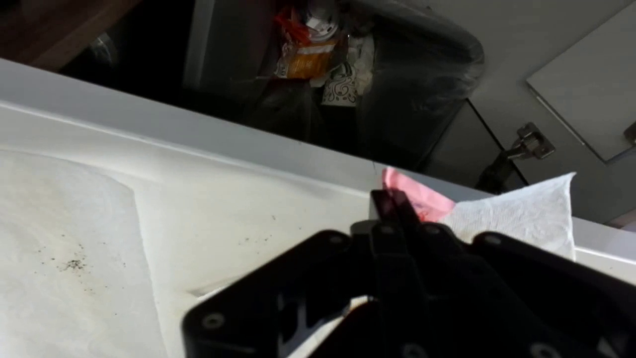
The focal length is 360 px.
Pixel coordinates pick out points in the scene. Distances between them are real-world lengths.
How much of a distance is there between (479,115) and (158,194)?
0.445m

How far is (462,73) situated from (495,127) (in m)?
0.098

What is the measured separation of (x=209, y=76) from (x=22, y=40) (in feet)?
0.945

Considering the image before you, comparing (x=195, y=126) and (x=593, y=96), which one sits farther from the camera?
(x=593, y=96)

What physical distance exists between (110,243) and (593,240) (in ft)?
1.093

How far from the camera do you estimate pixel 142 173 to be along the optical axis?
0.211 m

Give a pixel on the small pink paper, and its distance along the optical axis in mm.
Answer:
[425,197], 169 mm

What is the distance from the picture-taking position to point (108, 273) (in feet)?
0.882

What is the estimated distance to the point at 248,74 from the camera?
60.1cm

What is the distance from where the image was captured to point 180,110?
22.3cm

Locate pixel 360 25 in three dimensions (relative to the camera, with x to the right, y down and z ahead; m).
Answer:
(0.079, -0.308, 0.721)

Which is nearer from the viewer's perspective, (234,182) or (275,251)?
(234,182)

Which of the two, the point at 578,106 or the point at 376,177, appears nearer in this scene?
the point at 376,177

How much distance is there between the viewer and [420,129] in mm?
578

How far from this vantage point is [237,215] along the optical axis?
0.237 metres

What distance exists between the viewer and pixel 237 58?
21.66 inches

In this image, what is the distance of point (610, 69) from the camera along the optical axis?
0.388 meters

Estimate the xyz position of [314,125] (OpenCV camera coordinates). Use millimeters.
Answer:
(-12, -107, 709)
